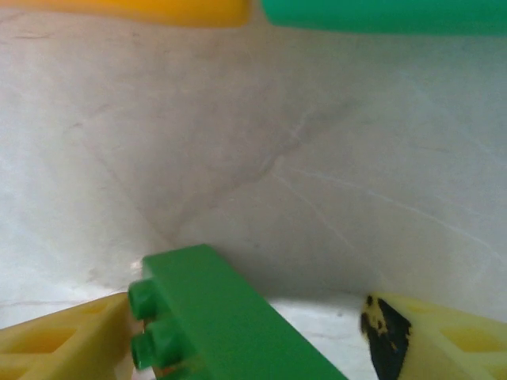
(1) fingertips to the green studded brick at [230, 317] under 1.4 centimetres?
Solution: No
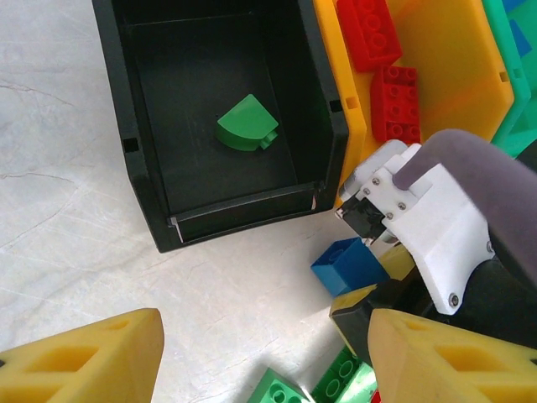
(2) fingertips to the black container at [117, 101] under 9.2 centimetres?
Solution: No
